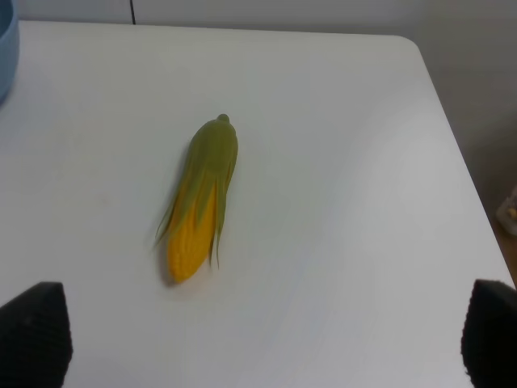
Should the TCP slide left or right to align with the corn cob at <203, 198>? Left!
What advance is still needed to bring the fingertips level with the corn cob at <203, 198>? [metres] 0.30 m forward.
